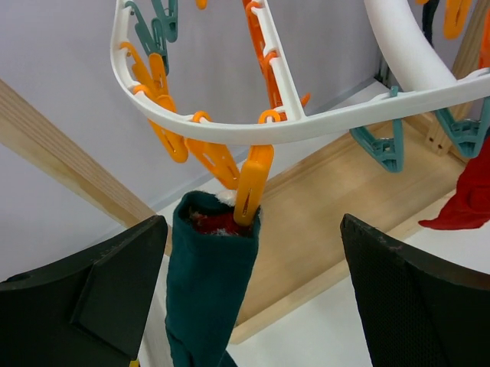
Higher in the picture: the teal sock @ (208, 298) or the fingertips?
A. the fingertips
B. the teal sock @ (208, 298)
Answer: A.
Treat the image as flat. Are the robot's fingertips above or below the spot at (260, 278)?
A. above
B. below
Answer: A.
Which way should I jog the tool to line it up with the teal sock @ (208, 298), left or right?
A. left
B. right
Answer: A.
